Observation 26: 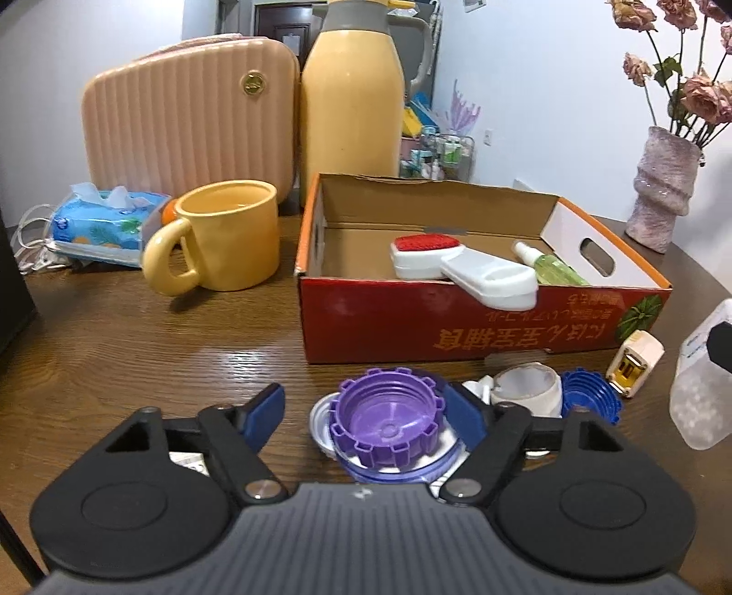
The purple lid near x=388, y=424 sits 6 inches from the camera.
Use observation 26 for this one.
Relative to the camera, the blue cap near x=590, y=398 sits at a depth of 8 inches.
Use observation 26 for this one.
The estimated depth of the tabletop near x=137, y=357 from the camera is 9 inches.
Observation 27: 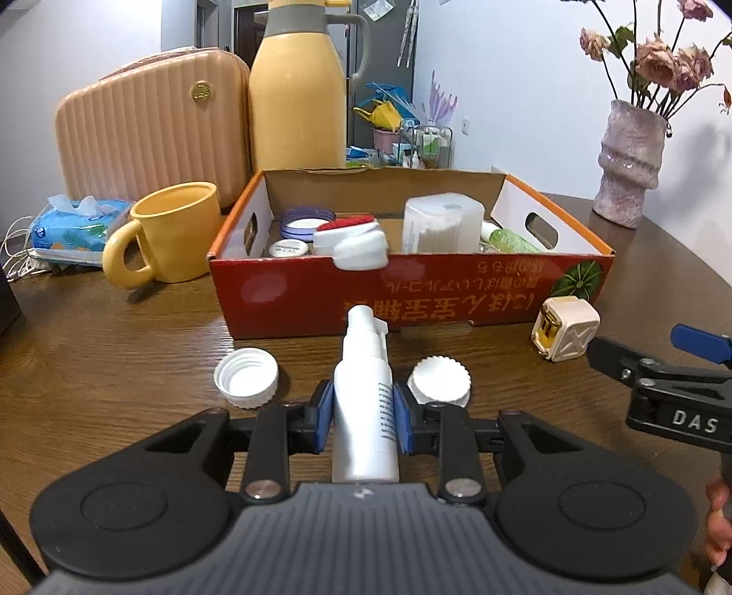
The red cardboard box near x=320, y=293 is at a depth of 9 inches.
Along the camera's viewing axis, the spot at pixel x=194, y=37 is 86 inches out.
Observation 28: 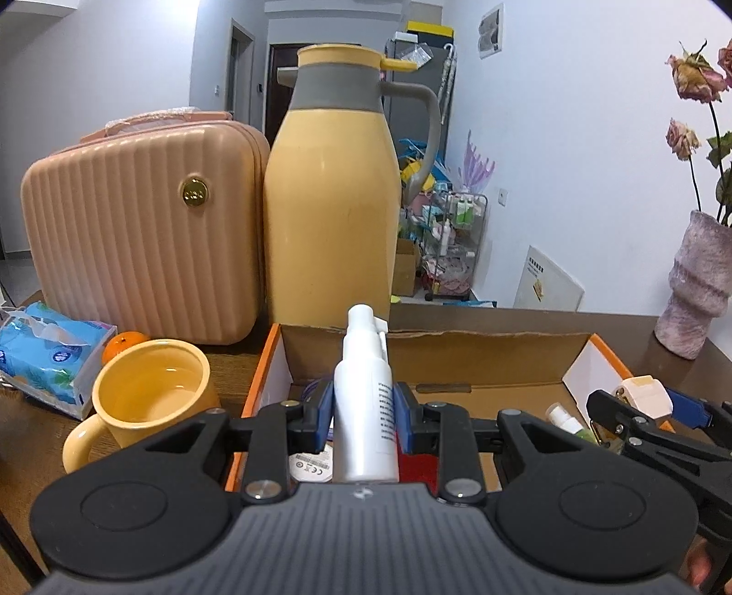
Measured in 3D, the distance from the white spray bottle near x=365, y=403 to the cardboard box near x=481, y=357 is 9 inches.
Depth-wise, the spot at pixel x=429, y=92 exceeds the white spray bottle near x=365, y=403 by 6 inches.
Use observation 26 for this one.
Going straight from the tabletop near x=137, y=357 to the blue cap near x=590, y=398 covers 13 inches.
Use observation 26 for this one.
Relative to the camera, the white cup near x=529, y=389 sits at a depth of 7 inches.
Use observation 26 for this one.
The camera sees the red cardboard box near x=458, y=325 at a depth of 8 inches.
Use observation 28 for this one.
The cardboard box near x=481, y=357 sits 12 inches from the camera.
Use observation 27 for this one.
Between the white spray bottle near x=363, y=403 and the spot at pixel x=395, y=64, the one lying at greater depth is the spot at pixel x=395, y=64.
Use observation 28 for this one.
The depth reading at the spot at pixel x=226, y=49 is 90 inches.
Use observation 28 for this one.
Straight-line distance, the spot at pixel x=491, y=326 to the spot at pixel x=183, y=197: 16 inches.
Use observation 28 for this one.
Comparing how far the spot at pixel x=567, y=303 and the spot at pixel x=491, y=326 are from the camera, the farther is the spot at pixel x=567, y=303.
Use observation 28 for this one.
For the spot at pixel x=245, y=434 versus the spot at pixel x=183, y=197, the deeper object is the spot at pixel x=183, y=197.
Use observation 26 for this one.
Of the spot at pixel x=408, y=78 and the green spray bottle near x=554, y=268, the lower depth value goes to the green spray bottle near x=554, y=268.
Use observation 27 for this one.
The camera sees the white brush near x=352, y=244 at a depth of 6 inches.
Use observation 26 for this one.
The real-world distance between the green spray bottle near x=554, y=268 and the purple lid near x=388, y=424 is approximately 10 inches.
